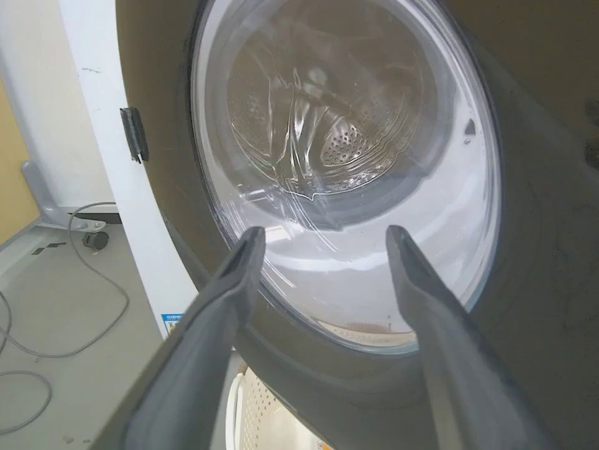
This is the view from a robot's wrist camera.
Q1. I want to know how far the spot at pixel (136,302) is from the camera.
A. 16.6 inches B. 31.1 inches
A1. B.

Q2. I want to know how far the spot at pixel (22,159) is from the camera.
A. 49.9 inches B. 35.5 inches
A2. B.

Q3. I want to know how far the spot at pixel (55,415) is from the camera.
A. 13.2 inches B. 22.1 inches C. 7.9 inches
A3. B.

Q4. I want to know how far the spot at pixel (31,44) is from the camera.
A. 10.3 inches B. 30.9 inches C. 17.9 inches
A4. B.

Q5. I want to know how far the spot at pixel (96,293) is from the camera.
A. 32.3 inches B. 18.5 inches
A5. A.

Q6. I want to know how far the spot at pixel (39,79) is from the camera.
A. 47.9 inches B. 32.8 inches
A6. B.

